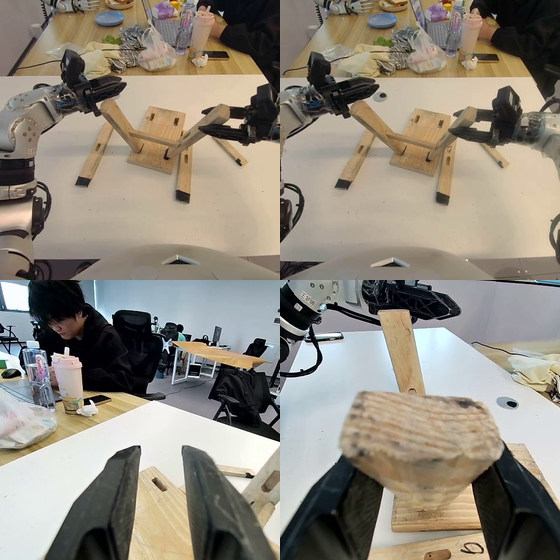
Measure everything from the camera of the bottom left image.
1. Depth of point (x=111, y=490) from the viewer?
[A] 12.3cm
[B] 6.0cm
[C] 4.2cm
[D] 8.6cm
[B]
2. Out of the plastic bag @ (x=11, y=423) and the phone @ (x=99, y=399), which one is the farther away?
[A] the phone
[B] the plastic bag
[A]
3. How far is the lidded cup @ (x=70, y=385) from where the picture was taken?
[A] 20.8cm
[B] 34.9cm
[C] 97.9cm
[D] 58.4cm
[D]
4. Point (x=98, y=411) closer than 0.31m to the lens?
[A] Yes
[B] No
[B]
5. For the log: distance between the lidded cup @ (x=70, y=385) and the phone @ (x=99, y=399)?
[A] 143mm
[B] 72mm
[A]
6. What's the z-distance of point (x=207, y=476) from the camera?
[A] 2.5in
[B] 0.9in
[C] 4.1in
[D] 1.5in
[A]
